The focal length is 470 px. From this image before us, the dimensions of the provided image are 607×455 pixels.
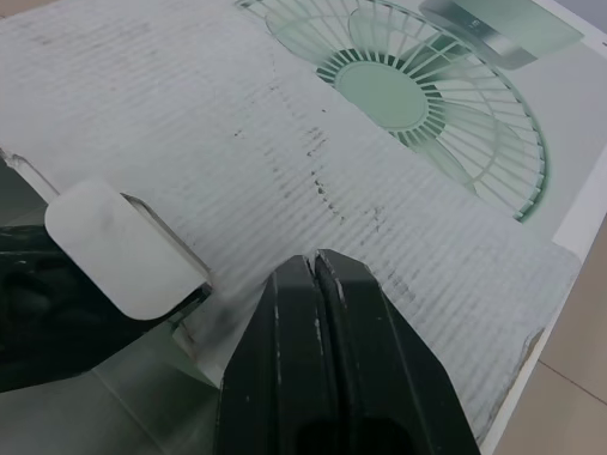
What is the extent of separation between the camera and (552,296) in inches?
4.59

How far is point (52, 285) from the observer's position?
77 millimetres

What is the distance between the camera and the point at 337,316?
7.4 cm

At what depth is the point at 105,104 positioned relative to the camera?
0.110 m

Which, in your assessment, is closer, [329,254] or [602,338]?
[329,254]

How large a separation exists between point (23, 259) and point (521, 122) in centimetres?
14.9

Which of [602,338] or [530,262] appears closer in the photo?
[530,262]

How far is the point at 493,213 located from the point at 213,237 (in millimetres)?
75

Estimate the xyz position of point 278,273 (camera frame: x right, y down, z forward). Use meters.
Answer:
(-0.005, 0.009, 0.092)

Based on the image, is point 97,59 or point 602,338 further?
point 602,338

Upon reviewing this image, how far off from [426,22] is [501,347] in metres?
0.127

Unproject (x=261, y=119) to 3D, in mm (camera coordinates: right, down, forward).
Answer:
(-11, -28, 124)

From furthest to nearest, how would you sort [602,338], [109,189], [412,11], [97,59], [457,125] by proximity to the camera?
1. [602,338]
2. [412,11]
3. [457,125]
4. [97,59]
5. [109,189]

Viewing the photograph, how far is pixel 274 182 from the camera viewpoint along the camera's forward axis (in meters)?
0.113

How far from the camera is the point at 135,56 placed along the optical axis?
0.122 meters

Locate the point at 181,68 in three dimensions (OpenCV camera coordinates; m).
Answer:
(-0.033, -0.043, 0.124)

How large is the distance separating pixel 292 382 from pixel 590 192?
0.411 ft

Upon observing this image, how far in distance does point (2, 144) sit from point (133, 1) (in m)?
0.061

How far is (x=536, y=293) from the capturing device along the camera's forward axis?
11.5 centimetres

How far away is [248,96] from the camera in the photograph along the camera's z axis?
127 millimetres

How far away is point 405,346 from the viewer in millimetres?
69

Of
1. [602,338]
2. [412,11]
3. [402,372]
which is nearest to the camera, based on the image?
[402,372]
